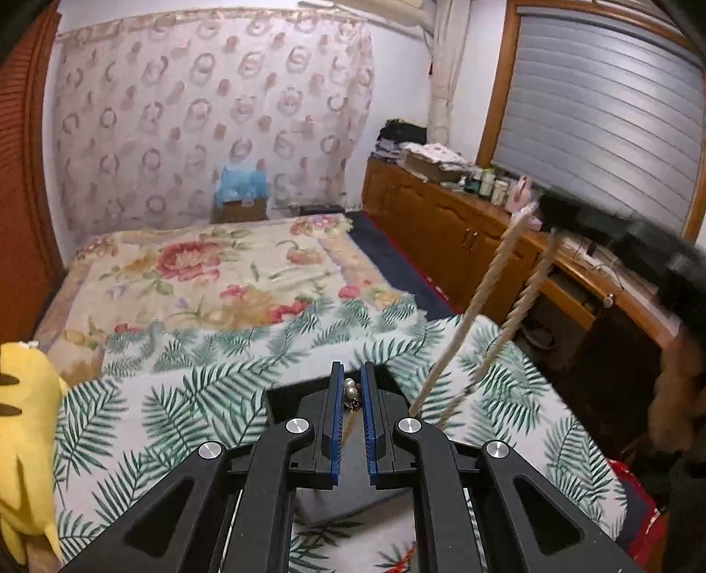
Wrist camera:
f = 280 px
In terms of distance to the camera, which is greater: the point at (x=180, y=397) or the wooden cabinet @ (x=445, y=217)?
the wooden cabinet @ (x=445, y=217)

i need the depth for the floral blanket @ (x=201, y=273)
No need to be exact.
0.9 metres

Need the camera-distance difference: the point at (x=357, y=173) minus the point at (x=484, y=186). No need to be exact.
0.6 metres

depth of the point at (x=556, y=409)
No need to be exact.
0.3 metres

How far does the camera sit from the point at (x=451, y=123)? No need to be exact.
1.8 metres

closer one? the point at (x=483, y=82) / the point at (x=329, y=506)
the point at (x=329, y=506)

